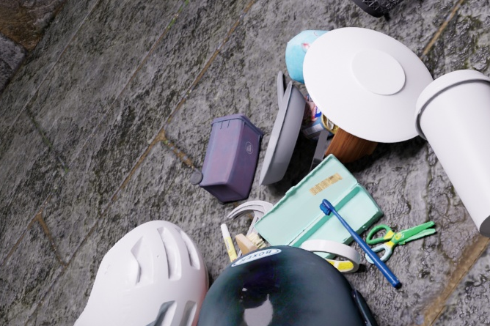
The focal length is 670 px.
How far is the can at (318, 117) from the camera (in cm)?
124.5
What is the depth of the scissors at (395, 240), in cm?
101.9
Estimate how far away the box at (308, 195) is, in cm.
110.8
